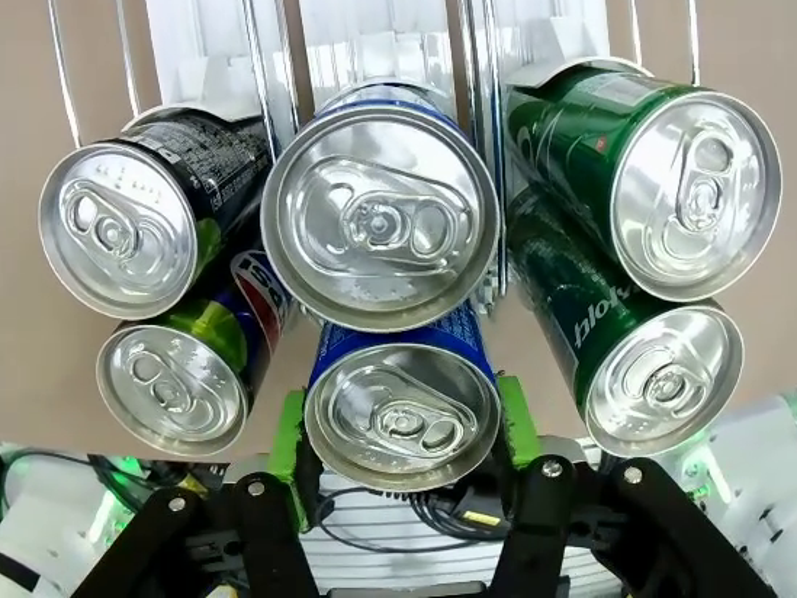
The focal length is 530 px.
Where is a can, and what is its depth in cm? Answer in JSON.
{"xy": [402, 408], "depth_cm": 12.0}
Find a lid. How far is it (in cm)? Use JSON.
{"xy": [119, 238], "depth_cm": 13.2}
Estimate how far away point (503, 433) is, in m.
0.123
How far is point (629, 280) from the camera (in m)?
0.134
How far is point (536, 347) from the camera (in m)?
0.285
